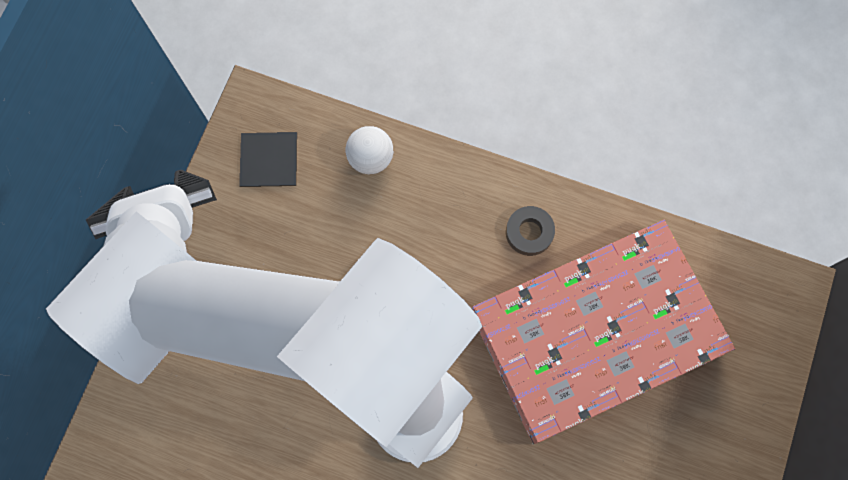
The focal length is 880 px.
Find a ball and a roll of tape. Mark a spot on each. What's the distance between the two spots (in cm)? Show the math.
Ball: pixel (369, 150), depth ≈ 119.4 cm
Roll of tape: pixel (535, 218), depth ≈ 121.4 cm
Gap in the image plane ≈ 24.6 cm
Depth gap = 121.4 - 119.4 = 2.0 cm
Straight-line distance = sqrt(gap in the image plane^2 + depth gap^2) = sqrt(24.6^2 + 2.0^2) = 24.7 cm
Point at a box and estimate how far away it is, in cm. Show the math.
Pixel: (600, 331)
Edges: (501, 376), (698, 283)
Span in the image = sqrt((698 - 501)^2 + (376 - 283)^2) = 218 px
Actual span ≈ 28.7 cm
Distance = focal length * actual span / span in the image = 880 * 28.7 / 218 = 115.9 cm
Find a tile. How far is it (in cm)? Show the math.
Pixel: (268, 159)
Edges: (240, 159), (296, 159)
Span in the image = 296 - 240 = 56 px
Actual span ≈ 8.0 cm
Distance = focal length * actual span / span in the image = 880 * 8.0 / 56 = 125.7 cm
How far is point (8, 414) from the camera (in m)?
1.30
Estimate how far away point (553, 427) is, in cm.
110.4
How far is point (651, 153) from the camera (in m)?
2.11
